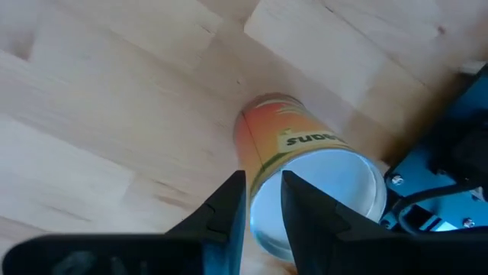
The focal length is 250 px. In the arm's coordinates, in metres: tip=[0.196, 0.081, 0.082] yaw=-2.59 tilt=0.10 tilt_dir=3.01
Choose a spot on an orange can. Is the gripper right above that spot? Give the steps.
Orange can: pixel (285, 140)
Spot straight below the gripper: (265, 166)
Offset right in the picture ≈ 0.011 m
Offset up in the picture ≈ 0.010 m
Picture right, in the arm's axes = (cos(yaw), sin(yaw)) = (cos(-2.59), sin(-2.59)) = (-0.852, -0.524)
Picture up, in the arm's axes = (-sin(yaw), cos(yaw)) = (0.524, -0.852)
Move = offset right · picture right + offset up · picture up = 0.011 · (-0.852, -0.524) + 0.010 · (0.524, -0.852) = (-0.004, -0.014) m
Goal = tip + move = (0.196, 0.081) + (-0.004, -0.014) = (0.192, 0.067) m
Length of the move = √((-0.004)² + (-0.014)²) = 0.015 m
Lined up (within 0.02 m)? 0.015 < 0.02, so yes
